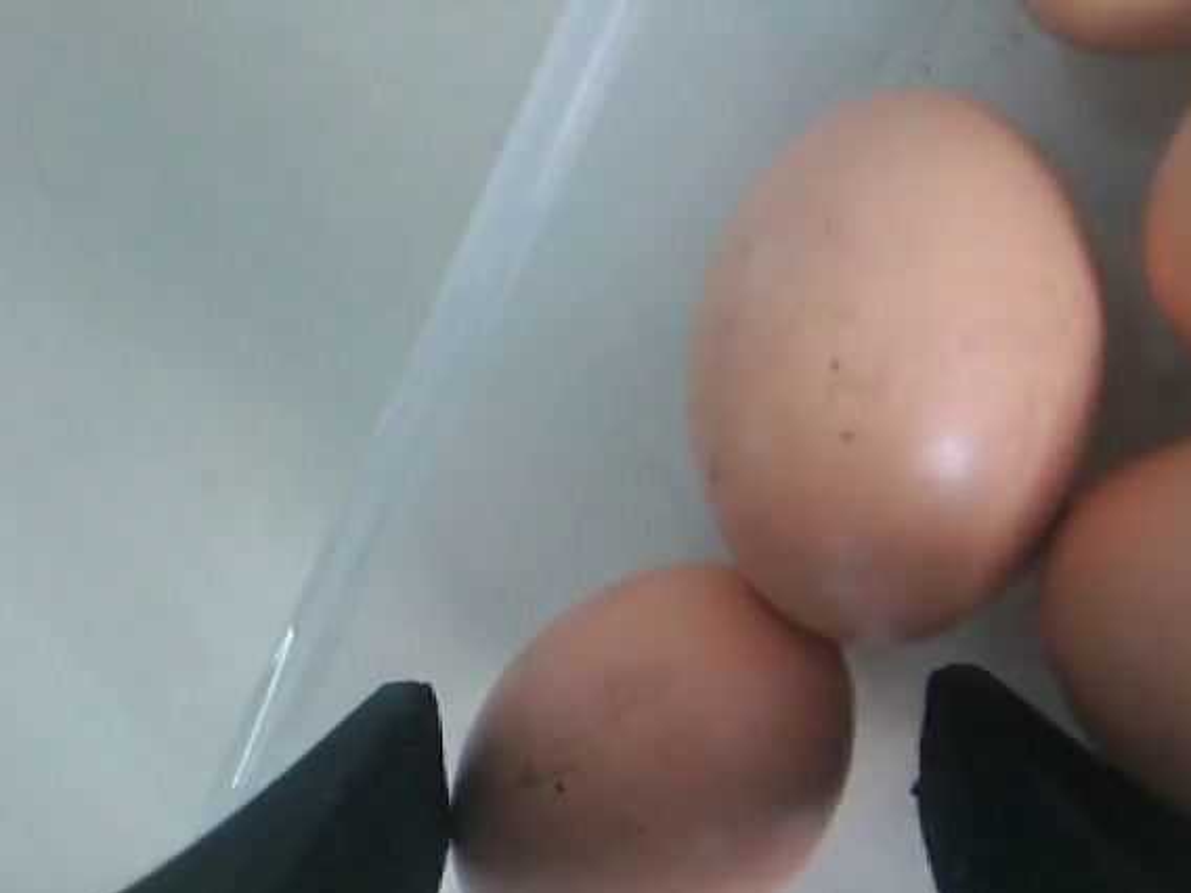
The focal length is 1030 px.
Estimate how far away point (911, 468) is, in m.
0.092
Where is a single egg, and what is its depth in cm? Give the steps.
Pixel: (648, 776)
Endpoints: (504, 676), (788, 881)
Apparent size = √((788 − 504)² + (881 − 676)²) = 350 px
Real size ≈ 3.7 cm
Distance from the camera = focal length × real size / apparent size = 1030 × 3.7 / 350 = 10.9 cm
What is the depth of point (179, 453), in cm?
21.8
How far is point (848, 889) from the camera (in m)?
0.148
